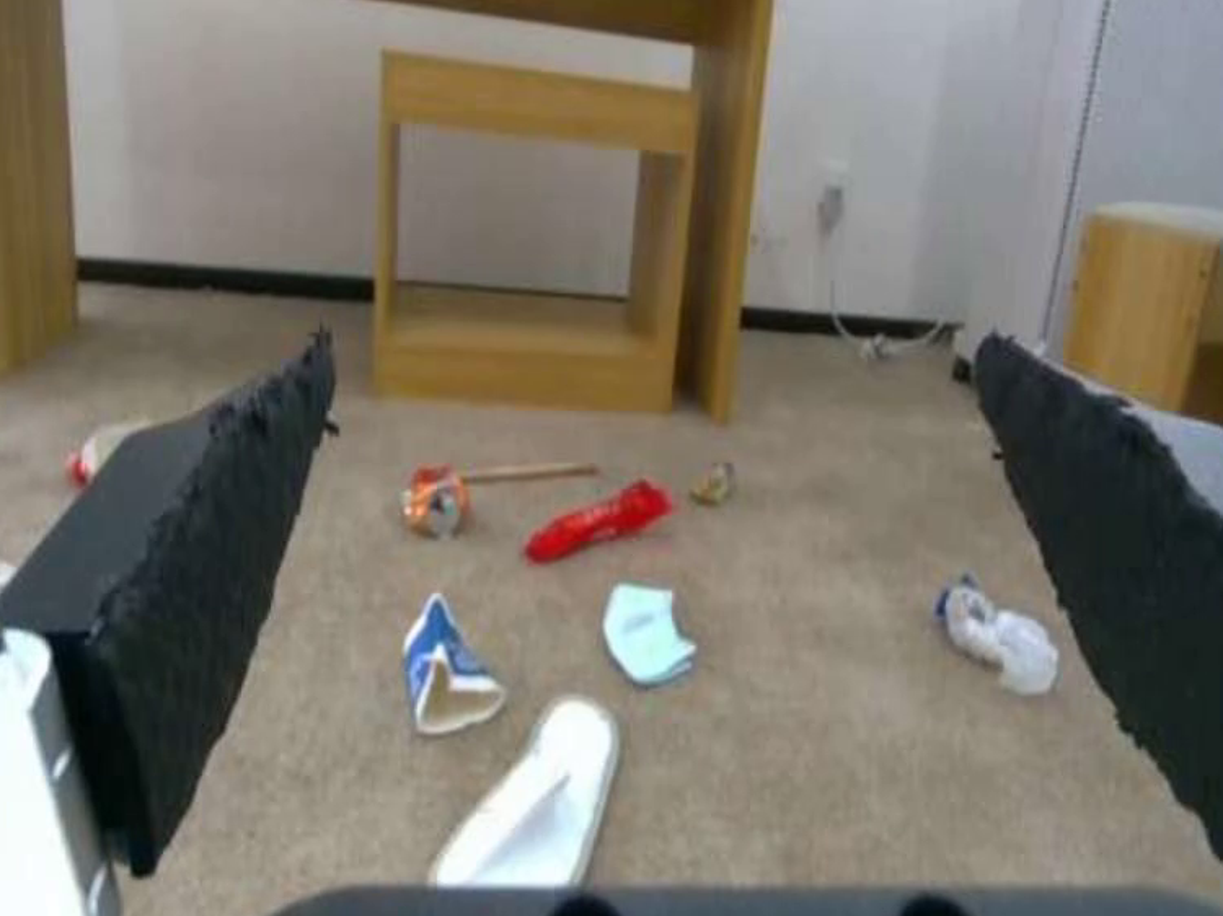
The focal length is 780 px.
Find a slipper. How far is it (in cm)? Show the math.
Position in the image: (530, 830)
Opposite edges: (499, 782), (591, 850)
Apparent size = sqrt((591 - 499)^2 + (850 - 782)^2) = 114 px
Actual size ≈ 9.3 cm
Distance from the camera = focal length * actual size / apparent size = 780 * 9.3 / 114 = 63.6 cm
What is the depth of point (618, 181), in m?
2.056
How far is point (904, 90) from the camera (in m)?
2.161
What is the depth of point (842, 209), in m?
2.203
